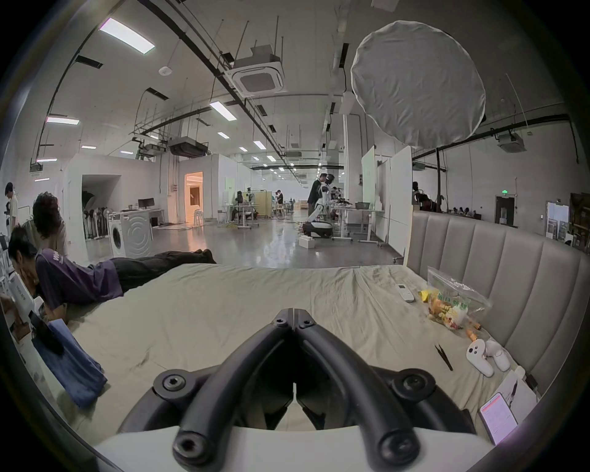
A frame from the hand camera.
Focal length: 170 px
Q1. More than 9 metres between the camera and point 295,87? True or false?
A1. false

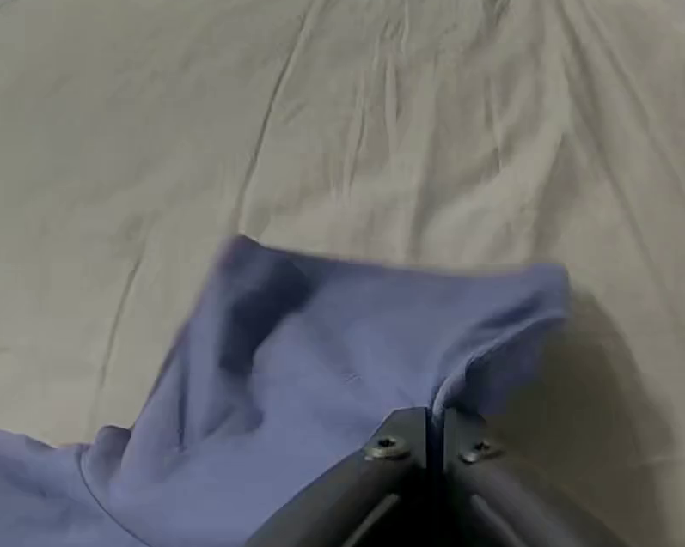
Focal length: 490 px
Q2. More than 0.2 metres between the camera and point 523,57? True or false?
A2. true

